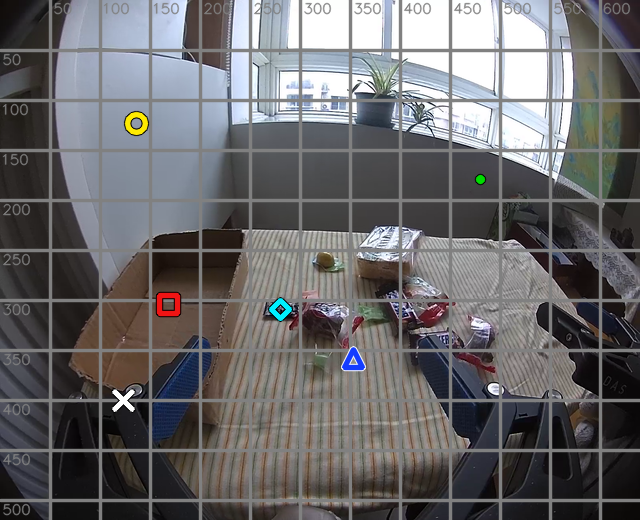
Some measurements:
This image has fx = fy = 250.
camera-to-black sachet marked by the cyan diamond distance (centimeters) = 29.9
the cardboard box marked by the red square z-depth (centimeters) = 29.5
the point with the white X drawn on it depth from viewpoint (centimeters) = 5.3
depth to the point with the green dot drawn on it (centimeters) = 79.0
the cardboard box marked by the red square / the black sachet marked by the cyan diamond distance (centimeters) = 16.0
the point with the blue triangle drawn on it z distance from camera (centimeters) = 25.0
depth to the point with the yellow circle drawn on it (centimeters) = 27.2
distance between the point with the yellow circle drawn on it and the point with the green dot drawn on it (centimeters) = 109.9
